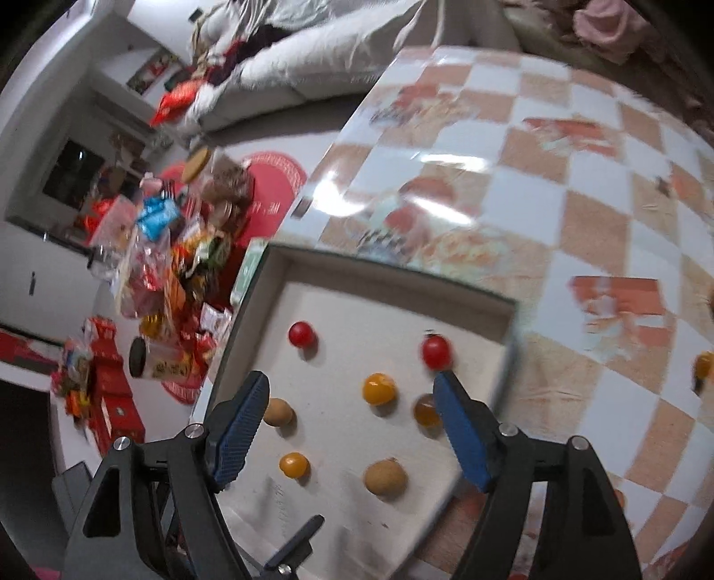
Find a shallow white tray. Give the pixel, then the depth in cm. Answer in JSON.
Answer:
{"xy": [379, 272], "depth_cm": 19.4}

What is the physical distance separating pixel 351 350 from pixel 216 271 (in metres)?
0.43

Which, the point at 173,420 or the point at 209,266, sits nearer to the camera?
the point at 209,266

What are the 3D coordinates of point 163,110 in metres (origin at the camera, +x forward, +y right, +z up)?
(1.440, -1.541, 1.605)

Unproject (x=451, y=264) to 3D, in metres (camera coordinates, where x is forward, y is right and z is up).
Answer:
(0.192, 0.074, 0.030)

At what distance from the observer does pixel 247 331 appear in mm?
241

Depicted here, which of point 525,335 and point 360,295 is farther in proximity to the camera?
point 360,295

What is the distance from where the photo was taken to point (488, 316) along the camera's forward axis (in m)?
0.17

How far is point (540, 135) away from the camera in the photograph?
0.18 meters

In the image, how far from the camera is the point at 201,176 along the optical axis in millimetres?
544

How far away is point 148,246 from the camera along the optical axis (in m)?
0.58

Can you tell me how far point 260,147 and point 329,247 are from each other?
5.113 ft

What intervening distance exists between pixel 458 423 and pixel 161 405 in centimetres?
171.4

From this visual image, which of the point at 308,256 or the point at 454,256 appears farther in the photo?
the point at 308,256

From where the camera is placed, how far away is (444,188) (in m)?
0.21

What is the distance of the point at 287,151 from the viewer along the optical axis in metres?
1.26

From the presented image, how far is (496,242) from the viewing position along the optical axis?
179 millimetres

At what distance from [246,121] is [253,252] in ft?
5.96
